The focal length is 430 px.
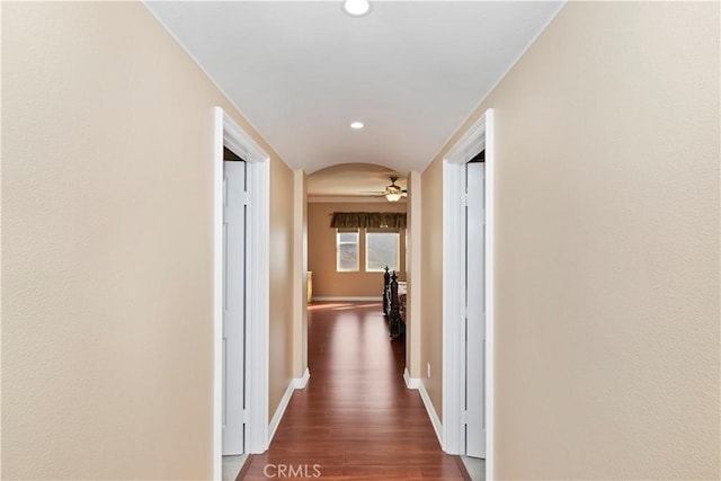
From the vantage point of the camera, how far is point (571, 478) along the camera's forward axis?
129cm

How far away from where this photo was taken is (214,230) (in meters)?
1.97

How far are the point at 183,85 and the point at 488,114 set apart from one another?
1.34m

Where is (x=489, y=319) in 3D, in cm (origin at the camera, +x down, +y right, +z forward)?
(37, 61, 204)

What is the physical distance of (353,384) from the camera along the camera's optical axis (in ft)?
14.9

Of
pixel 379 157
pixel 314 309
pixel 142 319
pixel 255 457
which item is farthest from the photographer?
pixel 314 309

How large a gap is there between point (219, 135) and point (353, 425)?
2561 mm

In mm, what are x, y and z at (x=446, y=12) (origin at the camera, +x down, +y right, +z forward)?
(-747, 283, 1418)

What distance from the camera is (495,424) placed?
1.99 m

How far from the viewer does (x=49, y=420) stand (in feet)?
3.10

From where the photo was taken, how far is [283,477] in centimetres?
274

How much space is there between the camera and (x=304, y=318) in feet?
15.3

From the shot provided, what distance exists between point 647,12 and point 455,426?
9.10ft

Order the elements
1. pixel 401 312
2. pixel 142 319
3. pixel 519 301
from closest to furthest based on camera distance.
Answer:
pixel 142 319 < pixel 519 301 < pixel 401 312

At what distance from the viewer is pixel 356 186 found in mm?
8750

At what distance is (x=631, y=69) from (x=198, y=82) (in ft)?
5.09

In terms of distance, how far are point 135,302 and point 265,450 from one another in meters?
2.17

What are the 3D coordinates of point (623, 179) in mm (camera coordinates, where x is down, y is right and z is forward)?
(-145, 625, 1027)

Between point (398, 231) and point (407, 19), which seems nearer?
point (407, 19)

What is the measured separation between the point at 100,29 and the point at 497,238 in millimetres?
1632

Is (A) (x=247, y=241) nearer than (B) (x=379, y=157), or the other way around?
(A) (x=247, y=241)

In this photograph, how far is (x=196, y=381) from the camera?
5.94 ft

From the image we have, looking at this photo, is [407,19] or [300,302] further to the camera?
[300,302]
